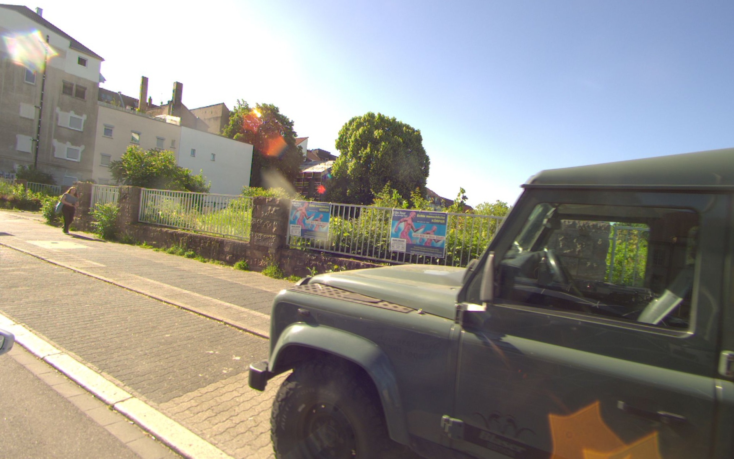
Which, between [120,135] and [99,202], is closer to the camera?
[99,202]

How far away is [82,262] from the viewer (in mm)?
8420

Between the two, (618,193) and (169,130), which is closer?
(618,193)

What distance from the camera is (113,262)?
877 cm

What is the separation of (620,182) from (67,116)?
194 feet

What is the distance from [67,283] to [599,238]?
26.3ft

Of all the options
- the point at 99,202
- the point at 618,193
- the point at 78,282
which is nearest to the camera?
the point at 618,193

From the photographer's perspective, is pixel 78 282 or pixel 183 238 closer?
pixel 78 282

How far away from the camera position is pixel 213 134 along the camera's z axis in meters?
57.9

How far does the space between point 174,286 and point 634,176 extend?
7301mm

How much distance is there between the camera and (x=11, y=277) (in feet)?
21.9

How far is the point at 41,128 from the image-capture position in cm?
4353

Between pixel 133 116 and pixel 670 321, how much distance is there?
6103cm

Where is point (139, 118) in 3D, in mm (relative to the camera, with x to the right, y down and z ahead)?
(-31055, -15761, 51127)

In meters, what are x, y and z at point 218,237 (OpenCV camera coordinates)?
(-4.32, -0.06, 10.90)

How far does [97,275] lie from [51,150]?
50.4 metres

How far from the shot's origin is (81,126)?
46663 millimetres

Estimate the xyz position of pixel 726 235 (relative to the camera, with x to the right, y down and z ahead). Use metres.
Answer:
(1.24, -0.02, 1.31)

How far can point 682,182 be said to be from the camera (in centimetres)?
139

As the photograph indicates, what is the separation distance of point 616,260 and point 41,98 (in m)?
58.9

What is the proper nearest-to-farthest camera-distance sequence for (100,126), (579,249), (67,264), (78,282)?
(579,249), (78,282), (67,264), (100,126)

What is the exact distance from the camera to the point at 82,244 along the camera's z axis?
1133 cm

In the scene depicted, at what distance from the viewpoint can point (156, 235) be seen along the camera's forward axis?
11782 millimetres
